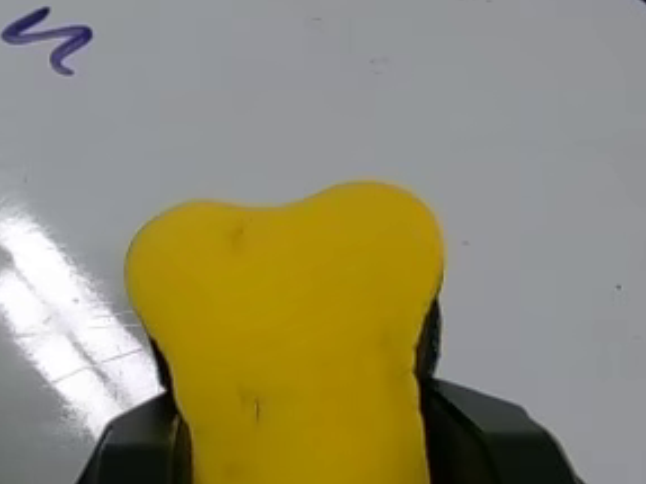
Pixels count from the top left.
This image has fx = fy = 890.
**Question:** Is the spot at pixel (404, 232) more in the foreground than the spot at pixel (516, 433)? (Y/N)
**Answer:** N

**Question:** Which object, the spot at pixel (149, 426) or the spot at pixel (343, 194), has more distance to the camera?
**Answer:** spot at pixel (343, 194)

**Question:** Give the depth of the spot at pixel (95, 471) relative to the camera. Report lengths in mm. Number only.
**Answer:** 76

**Question:** What's the length of the vector from the spot at pixel (316, 210) to the spot at pixel (516, 433) in mm? Number only.
**Answer:** 36

**Question:** Camera distance of the spot at pixel (316, 210) in mm? Number only.
**Answer:** 104

**Question:** Depth to the spot at pixel (280, 482), please. Report lengths in mm. Number only.
**Answer:** 86

**Question:** How far is the spot at pixel (149, 426) from the spot at pixel (280, 482) in mm? Number only.
**Answer:** 14

